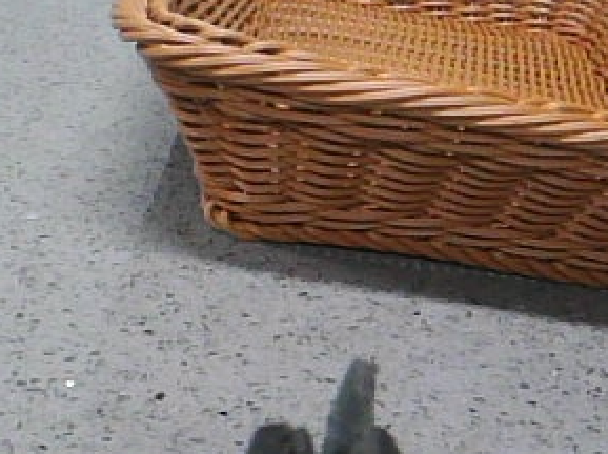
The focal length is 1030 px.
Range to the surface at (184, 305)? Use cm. around 28.0 centimetres
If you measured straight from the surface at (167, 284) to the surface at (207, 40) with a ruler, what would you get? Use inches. around 2.7 inches
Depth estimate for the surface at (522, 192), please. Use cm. around 29.0 centimetres
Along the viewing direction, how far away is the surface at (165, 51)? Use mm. around 267 millimetres
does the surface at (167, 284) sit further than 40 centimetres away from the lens no
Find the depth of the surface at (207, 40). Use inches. around 10.6 inches
